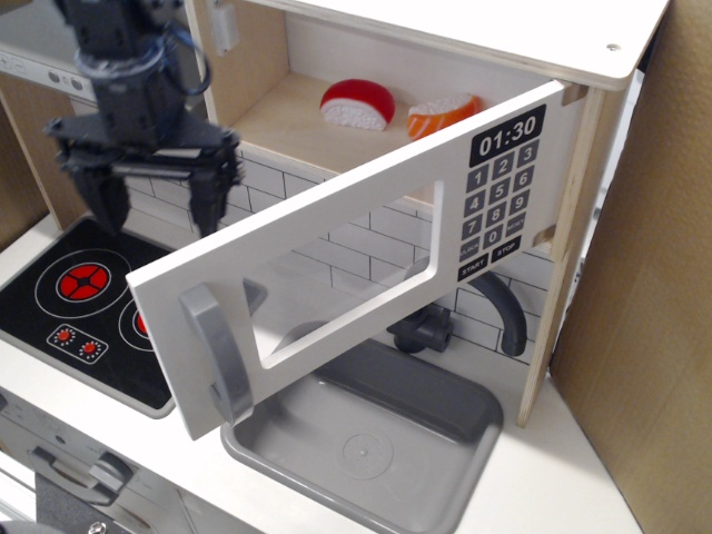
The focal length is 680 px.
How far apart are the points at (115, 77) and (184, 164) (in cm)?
6.6
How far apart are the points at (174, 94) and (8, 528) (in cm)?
21.9
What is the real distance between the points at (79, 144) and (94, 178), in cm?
2.0
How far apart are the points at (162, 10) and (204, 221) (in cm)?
11.3
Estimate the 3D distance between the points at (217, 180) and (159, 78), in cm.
5.9
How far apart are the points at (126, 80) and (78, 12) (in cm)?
3.4
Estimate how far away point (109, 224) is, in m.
0.389
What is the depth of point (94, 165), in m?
0.362
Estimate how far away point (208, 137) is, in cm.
35.0
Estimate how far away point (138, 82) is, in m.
0.319
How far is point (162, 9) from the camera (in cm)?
31.2
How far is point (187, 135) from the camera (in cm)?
35.2
